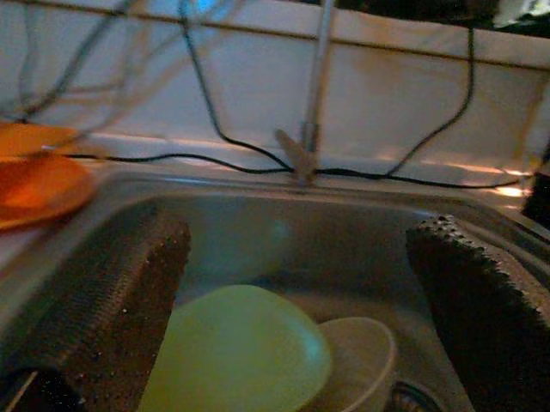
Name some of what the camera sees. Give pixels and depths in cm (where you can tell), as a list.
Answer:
- tap stem (313, 86): 47.1 cm
- green plate (236, 352)
- small pale bowl (366, 352): 36.5 cm

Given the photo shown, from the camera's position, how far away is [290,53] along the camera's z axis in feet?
1.57

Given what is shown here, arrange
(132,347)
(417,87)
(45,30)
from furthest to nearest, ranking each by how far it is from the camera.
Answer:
(417,87) > (45,30) > (132,347)

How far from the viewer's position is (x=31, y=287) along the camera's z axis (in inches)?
9.48

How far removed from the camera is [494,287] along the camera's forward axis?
69 mm

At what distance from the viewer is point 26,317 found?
0.23 meters

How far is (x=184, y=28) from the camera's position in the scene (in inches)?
17.68

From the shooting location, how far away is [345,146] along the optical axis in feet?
1.83

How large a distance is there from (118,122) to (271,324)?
36.2 cm

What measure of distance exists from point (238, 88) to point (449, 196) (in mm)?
365

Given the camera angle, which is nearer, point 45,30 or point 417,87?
point 45,30

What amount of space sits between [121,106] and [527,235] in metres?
0.58

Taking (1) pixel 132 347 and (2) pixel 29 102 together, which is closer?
(1) pixel 132 347

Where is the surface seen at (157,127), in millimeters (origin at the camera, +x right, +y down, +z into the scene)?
(-177, -122, 514)

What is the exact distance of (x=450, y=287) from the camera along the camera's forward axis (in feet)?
0.27

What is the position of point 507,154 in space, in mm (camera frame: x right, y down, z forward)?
(398, -95, 585)

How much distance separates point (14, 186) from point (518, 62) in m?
0.67

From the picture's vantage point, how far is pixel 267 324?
1.391 feet
